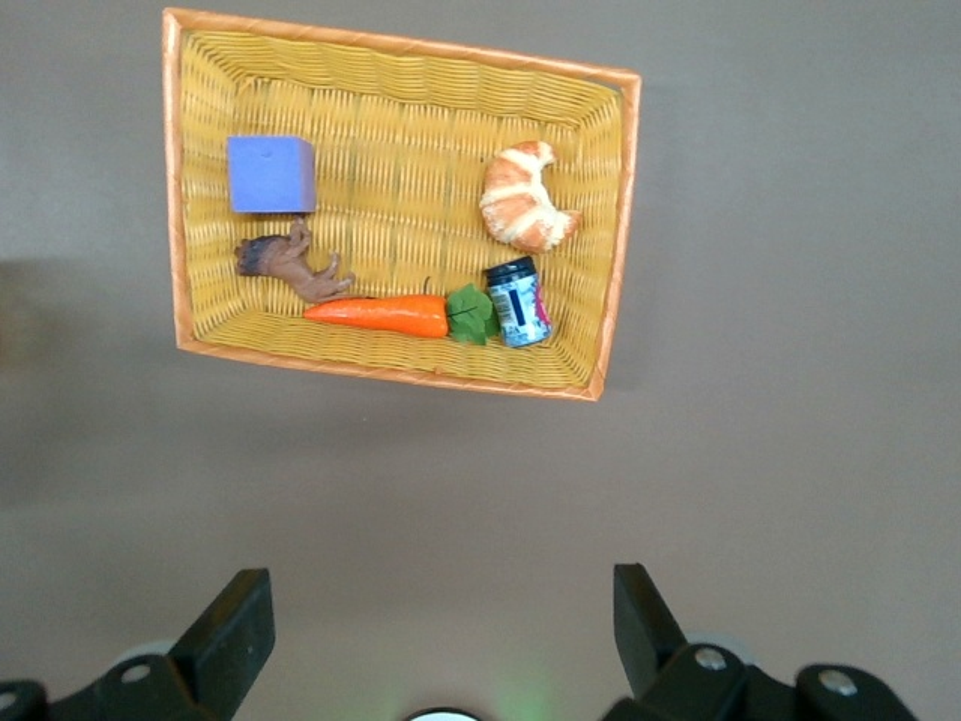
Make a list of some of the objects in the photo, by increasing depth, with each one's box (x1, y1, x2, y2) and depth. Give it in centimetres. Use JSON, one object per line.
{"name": "blue block", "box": [227, 135, 317, 213], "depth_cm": 49.3}
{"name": "croissant", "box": [480, 141, 581, 254], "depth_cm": 51.4}
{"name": "brown toy animal", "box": [234, 218, 356, 303], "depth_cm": 53.9}
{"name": "yellow wicker basket", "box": [162, 9, 641, 400], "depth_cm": 54.1}
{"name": "orange toy carrot", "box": [303, 294, 449, 338], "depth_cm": 54.7}

